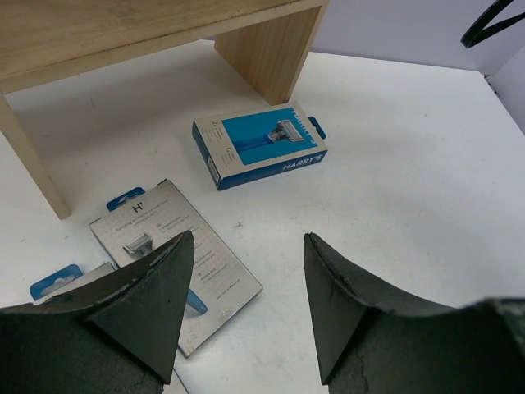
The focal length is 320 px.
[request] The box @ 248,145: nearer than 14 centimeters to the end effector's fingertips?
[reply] No.
